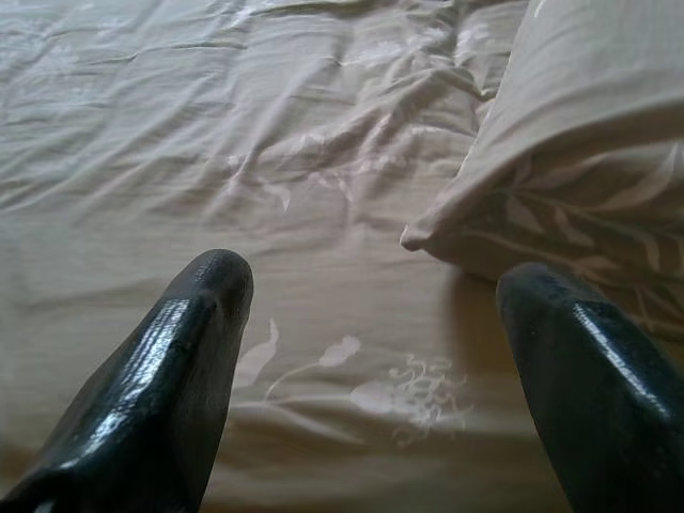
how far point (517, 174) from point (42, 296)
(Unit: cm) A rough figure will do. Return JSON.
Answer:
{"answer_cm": 37}
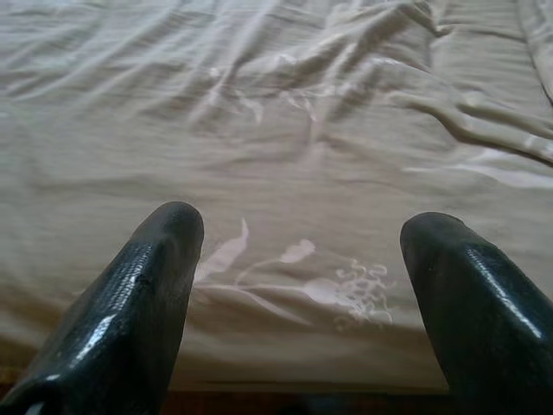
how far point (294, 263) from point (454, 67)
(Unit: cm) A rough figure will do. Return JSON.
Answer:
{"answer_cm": 31}
